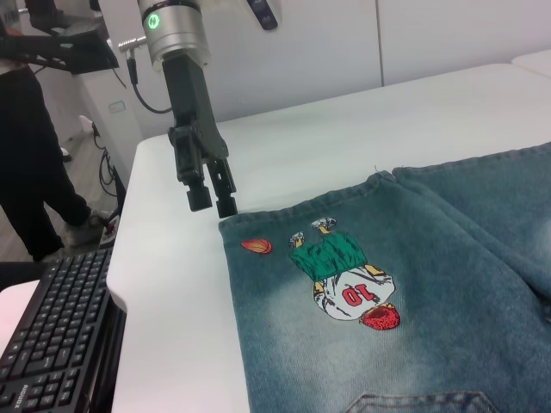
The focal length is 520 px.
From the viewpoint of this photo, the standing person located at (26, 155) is 72.1in away.
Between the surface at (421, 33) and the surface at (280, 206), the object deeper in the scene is the surface at (421, 33).
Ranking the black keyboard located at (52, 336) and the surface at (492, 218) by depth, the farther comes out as the black keyboard located at (52, 336).
